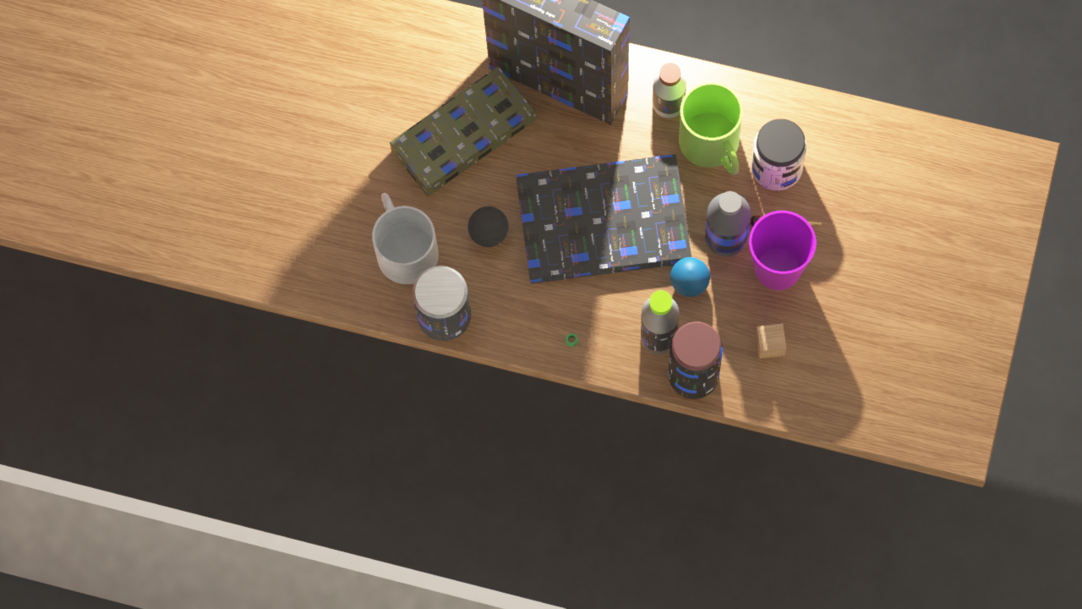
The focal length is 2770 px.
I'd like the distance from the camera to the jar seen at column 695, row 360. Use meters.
3.63
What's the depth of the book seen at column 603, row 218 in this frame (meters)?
3.83
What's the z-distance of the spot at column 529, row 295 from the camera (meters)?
3.82
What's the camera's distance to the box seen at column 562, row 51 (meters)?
3.72
